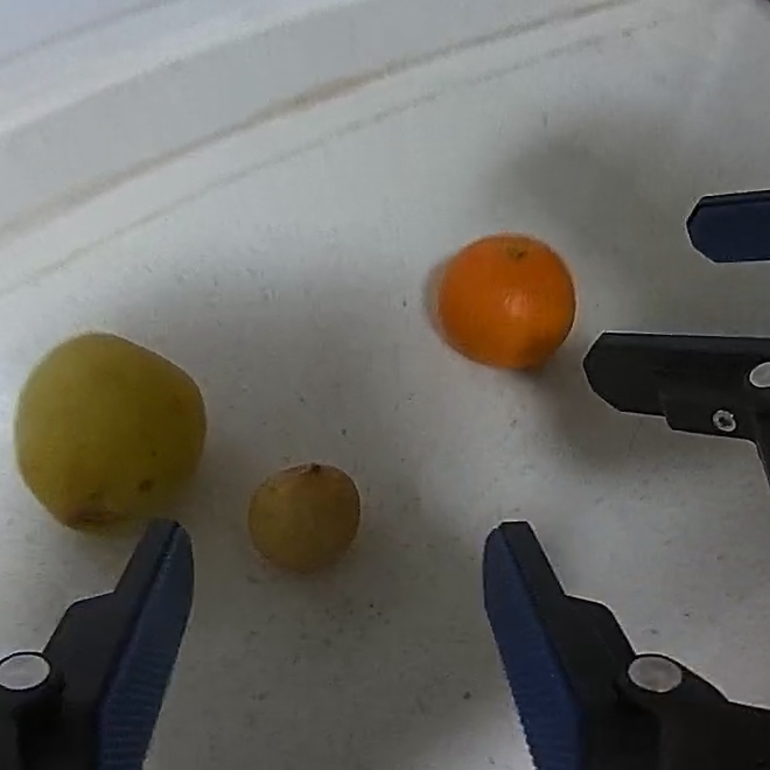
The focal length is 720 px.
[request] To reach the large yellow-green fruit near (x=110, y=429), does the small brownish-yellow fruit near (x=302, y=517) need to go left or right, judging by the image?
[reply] left
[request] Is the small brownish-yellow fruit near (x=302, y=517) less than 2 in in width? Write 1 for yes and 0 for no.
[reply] 1
